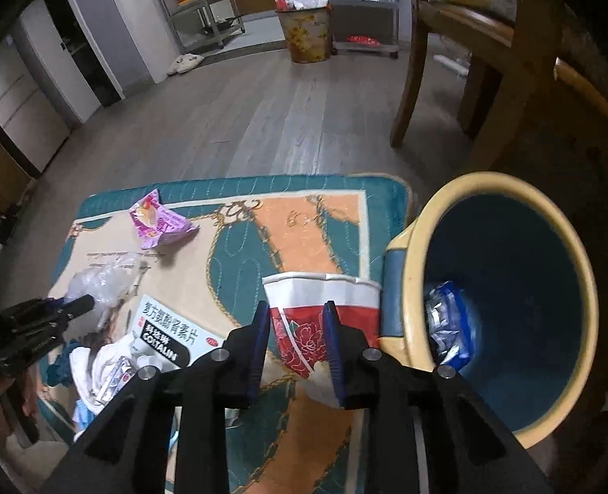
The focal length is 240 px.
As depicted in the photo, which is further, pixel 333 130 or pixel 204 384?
pixel 333 130

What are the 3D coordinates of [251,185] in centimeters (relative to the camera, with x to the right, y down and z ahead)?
(-5.6, -6.6, 24.9)

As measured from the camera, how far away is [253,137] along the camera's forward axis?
654 mm

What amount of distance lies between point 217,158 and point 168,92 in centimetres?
91.9

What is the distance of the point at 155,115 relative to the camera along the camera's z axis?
899mm

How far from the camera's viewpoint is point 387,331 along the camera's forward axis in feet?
0.49

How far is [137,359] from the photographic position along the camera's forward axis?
0.14 meters

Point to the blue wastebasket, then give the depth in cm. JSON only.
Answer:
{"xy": [408, 246], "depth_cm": 16.6}

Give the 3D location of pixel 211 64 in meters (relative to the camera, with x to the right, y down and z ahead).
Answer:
(-0.570, -1.150, 1.130)

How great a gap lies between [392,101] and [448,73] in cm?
53.5

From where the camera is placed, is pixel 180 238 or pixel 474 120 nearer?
pixel 180 238

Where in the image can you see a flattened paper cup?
[317,308]

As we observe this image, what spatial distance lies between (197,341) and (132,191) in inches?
9.96

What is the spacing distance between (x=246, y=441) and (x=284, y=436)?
0.105ft

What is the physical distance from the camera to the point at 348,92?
2.361ft

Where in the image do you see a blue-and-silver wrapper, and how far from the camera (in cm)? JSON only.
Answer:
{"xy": [447, 325], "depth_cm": 31.6}

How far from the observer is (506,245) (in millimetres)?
232

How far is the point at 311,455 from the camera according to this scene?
13.2cm

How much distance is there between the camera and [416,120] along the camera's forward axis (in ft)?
2.03

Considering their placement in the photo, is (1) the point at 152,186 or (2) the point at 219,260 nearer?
(2) the point at 219,260
